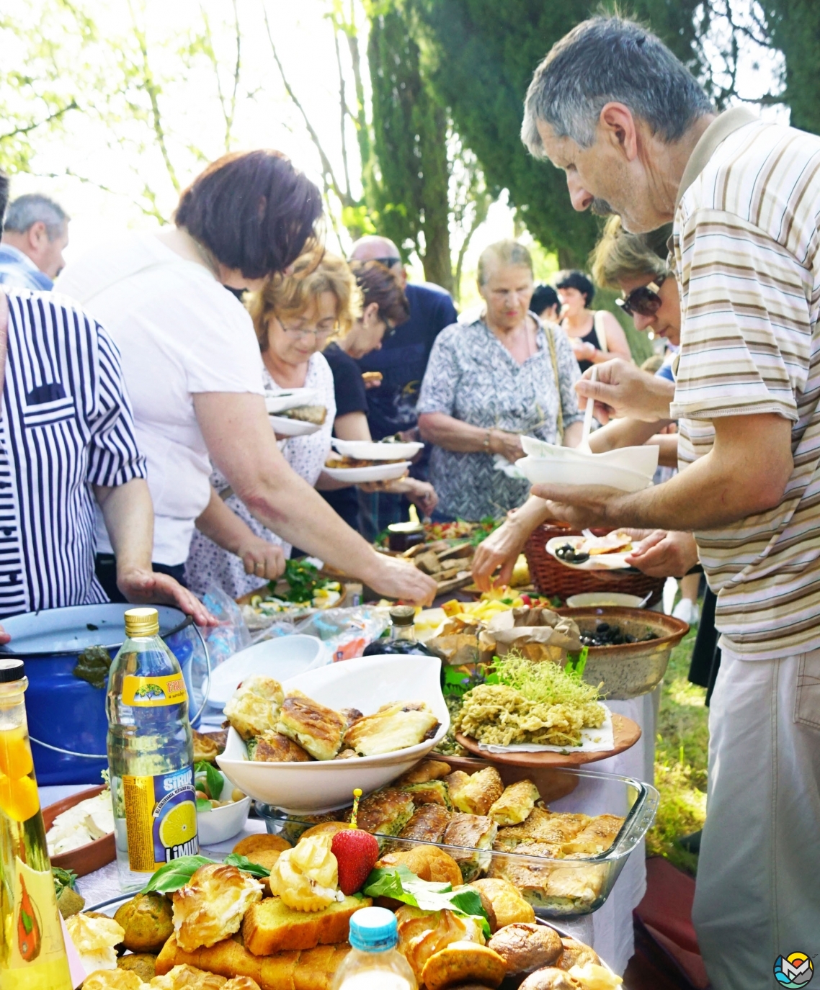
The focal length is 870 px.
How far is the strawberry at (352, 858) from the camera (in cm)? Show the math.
Opposite edges: (350, 828), (350, 895)
Actual size ~ 7.1 cm
Size in pixels = 895 - 828 = 67 px
Depth = focal length * actual size / size in pixels = 870 * 7.1 / 67 = 92.2 cm
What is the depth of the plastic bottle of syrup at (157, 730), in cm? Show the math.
Opposite edges: (133, 607), (149, 878)
Actual size ~ 34.9 cm
Size in pixels = sqrt((149 - 133)**2 + (878 - 607)**2) = 271 px
Depth = focal length * actual size / size in pixels = 870 * 34.9 / 271 = 112.0 cm
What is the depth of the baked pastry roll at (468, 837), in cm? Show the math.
Opposite edges: (469, 813), (469, 882)
Actual size ~ 9.2 cm
Size in pixels = 882 - 813 = 69 px
Depth = focal length * actual size / size in pixels = 870 * 9.2 / 69 = 116.0 cm
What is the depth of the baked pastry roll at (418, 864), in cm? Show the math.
Opposite edges: (377, 862), (463, 878)
Actual size ~ 10.2 cm
Size in pixels = sqrt((463 - 377)**2 + (878 - 862)**2) = 87 px
Depth = focal length * actual size / size in pixels = 870 * 10.2 / 87 = 102.0 cm
